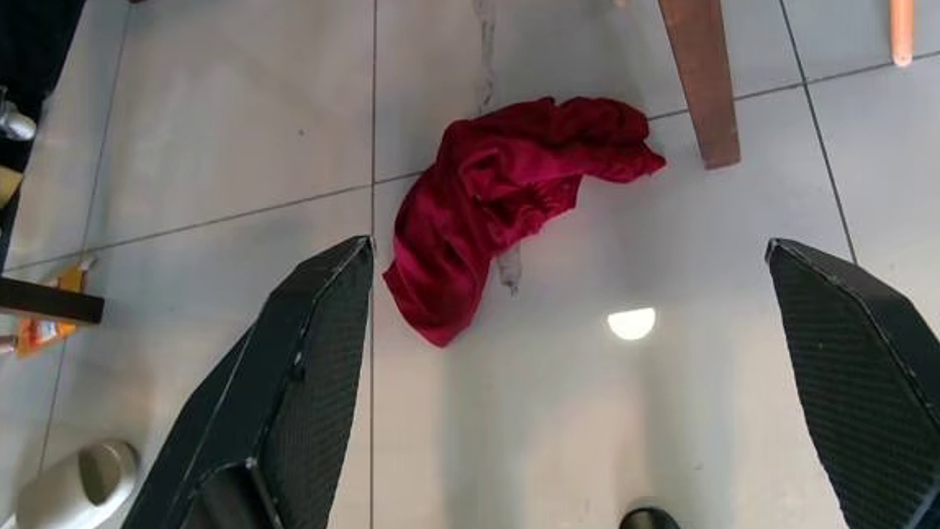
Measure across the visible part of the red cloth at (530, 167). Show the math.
Actual size ~ 37.9 cm
Endpoints: (388, 284), (612, 100)
Apparent size = sqrt((612 - 388)**2 + (284 - 100)**2) = 290 px
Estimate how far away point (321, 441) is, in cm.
8.4
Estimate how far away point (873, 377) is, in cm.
8.0
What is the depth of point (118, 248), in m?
1.090
